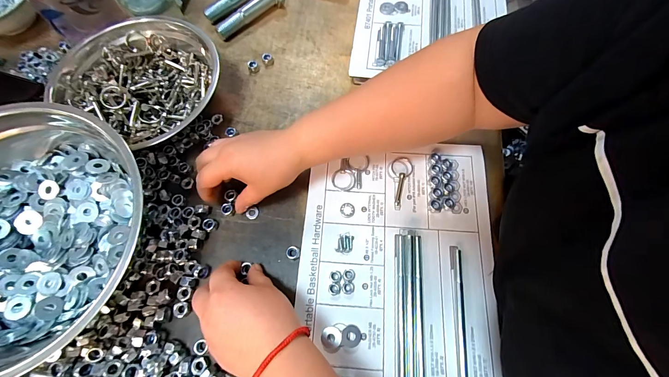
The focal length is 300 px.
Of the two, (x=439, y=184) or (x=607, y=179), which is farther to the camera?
(x=439, y=184)

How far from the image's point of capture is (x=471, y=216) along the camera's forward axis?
37.1 cm

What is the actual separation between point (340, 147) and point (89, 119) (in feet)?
0.834

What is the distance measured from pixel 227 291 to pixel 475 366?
0.264 metres

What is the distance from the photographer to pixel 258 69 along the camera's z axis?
467 mm

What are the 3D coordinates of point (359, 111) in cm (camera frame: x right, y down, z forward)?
(2.6, -7.9, 30.8)

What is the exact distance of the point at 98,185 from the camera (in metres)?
0.332

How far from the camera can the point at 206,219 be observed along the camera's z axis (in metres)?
0.372

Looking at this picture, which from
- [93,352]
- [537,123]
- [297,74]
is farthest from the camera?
[297,74]

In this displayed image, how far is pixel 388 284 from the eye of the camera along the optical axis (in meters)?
0.345

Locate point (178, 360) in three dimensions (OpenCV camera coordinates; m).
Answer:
(-0.161, 0.177, 0.311)

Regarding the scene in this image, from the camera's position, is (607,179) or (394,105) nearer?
(607,179)

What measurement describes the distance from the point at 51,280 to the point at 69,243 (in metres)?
0.038

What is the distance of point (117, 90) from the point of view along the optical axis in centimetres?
38.3

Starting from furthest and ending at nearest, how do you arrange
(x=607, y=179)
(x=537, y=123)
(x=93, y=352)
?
1. (x=93, y=352)
2. (x=537, y=123)
3. (x=607, y=179)

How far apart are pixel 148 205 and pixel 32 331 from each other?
0.504ft

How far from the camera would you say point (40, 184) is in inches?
13.11

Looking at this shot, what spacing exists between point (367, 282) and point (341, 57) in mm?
337

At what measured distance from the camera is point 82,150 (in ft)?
1.113

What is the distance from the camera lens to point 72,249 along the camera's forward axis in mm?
312

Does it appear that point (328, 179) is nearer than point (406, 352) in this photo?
No

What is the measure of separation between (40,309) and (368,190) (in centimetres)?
35.9

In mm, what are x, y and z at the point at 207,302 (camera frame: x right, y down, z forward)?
(-115, 103, 272)
